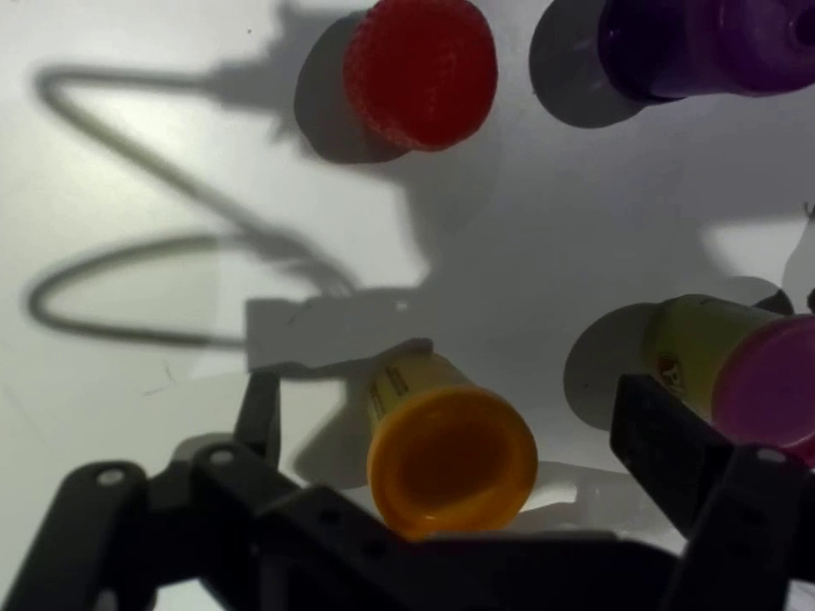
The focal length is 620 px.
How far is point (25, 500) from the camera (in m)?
0.235
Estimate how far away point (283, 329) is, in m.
0.226
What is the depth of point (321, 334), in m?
0.228
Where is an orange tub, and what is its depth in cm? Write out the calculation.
Location: (453, 463)
Edges: (369, 444), (536, 444)
Span in the image = 536 - 369 = 167 px
True span ~ 4.9 cm
Depth = focal length * true span / span in the image = 620 * 4.9 / 167 = 18.2 cm
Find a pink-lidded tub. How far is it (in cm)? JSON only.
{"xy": [789, 385], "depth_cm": 19.2}
